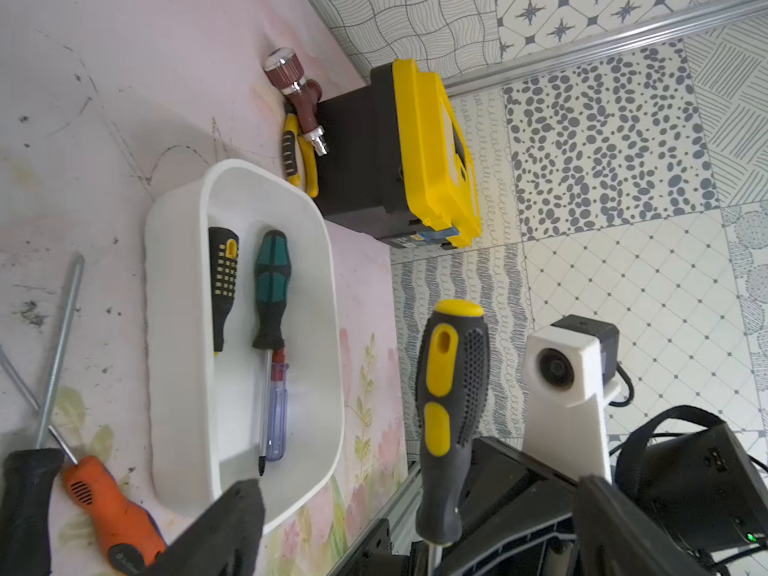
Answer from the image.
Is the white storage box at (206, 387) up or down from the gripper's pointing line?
down
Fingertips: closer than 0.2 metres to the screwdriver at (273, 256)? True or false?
False.
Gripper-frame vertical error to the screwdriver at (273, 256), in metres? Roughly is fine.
down by 0.05
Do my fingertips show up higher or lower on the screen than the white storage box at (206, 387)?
Lower.
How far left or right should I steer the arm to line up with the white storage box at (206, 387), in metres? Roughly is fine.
left by 0.13
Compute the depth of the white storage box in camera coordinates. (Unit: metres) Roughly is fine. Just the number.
0.22
